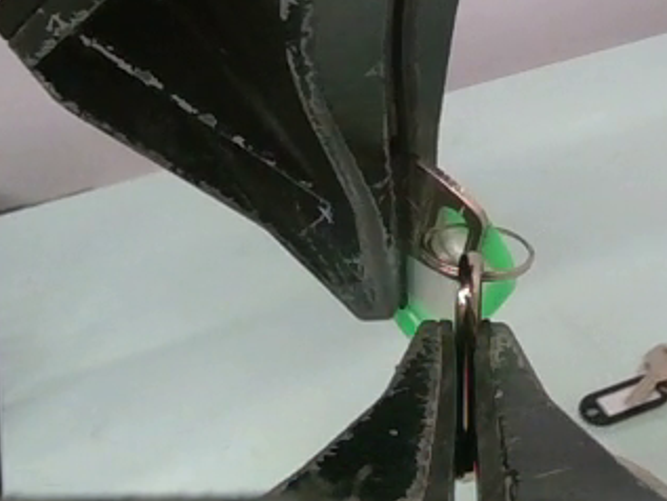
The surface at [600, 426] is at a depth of 0.436 m.
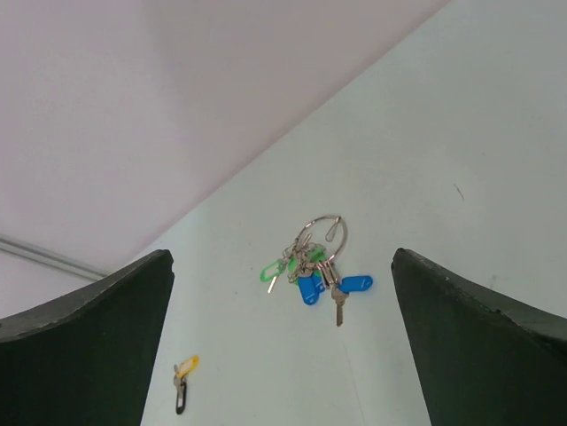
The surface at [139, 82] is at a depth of 0.633 m.
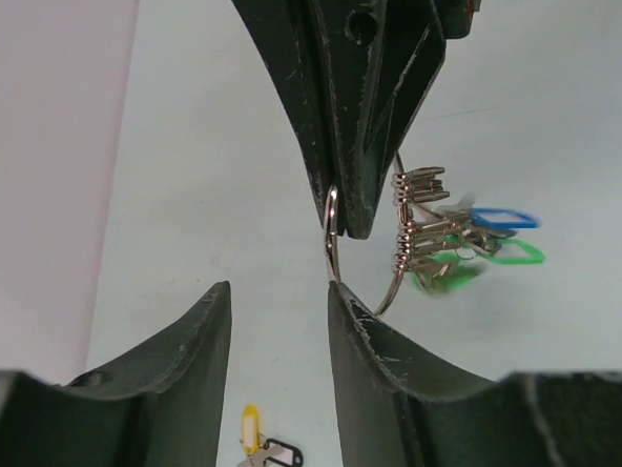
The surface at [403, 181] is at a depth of 0.232 m.
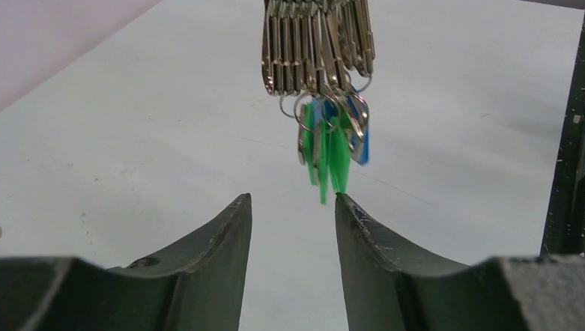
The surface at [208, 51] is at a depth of 0.523 m.
